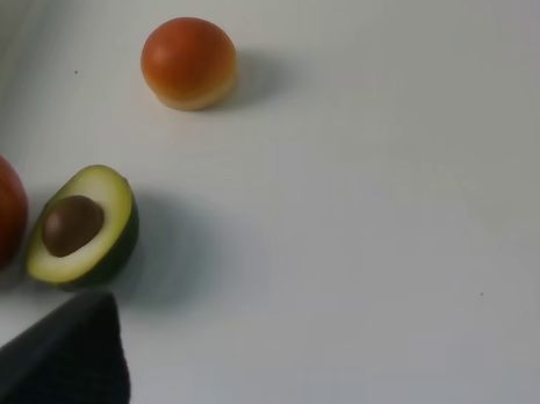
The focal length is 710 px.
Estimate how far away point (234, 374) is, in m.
0.376
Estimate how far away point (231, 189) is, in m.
0.450
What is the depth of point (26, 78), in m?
0.519
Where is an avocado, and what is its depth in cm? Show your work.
Pixel: (114, 238)
Opposite edges: (60, 285), (116, 173)
Apparent span = √((116 - 60)² + (285 - 173)²) = 125 px
Actual span ≈ 6.9 cm
Depth = focal length × actual span / apparent span = 710 × 6.9 / 125 = 39.2 cm
